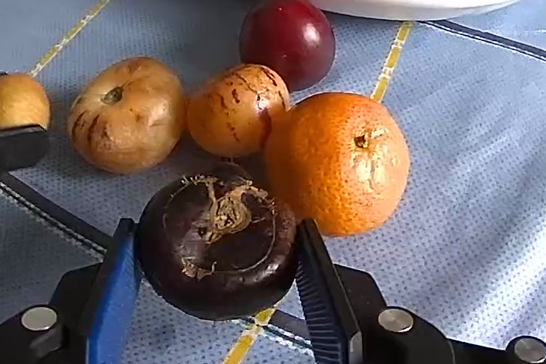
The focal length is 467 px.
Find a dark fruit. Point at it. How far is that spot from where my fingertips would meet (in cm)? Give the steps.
Where the fingertips would meet: pixel (223, 242), depth ~ 12.9 cm
Dark fruit: pixel (218, 249), depth ~ 10.6 cm
Forward = object depth - fingertip depth = 10.6 - 12.9 = -2.3 cm
Right of the fingertips ~ -0.1 cm
Down from the fingertips ~ -0.5 cm
Total distance = sqrt(forward**2 + right**2 + down**2) = sqrt((-2.3)**2 + (-0.1)**2 + (-0.5)**2) = 2.4 cm
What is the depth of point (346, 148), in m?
0.13
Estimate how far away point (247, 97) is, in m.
0.15
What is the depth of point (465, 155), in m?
0.17
